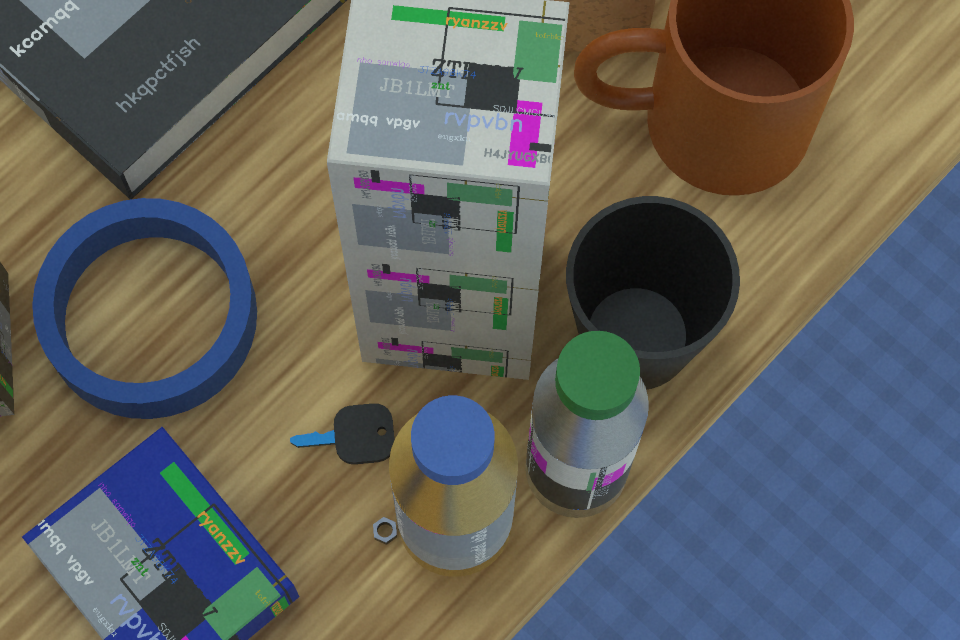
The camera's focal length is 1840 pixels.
Q: What's the 3D distance the bottle located at (454, 486) to the cup located at (653, 281)?
A: About 18.0 cm.
Q: How far is the cup located at (653, 281) from me, looking through this camera?
A: 80.8 cm from the camera.
Q: If you stretched a string from the box located at (160, 553) straight to pixel (190, 430), how long would it be?
A: About 6.6 cm apart.
Q: What distance is the box located at (160, 553) from the camera at?
A: The box located at (160, 553) sits about 75.2 cm away.
Q: What's the straight distance from pixel (697, 255) over to pixel (582, 418)?
A: Estimated: 12.7 cm.
Q: For pixel (190, 430) and the bottle located at (454, 486), how much farther from the camera is the first?
A: by 12.8 cm
Q: From the camera, how far is pixel (896, 529)?
A: I'd say 151.0 cm.
Q: Determine whether pixel (697, 255) or pixel (487, 445) is closer to the camera.
A: Going with pixel (487, 445).
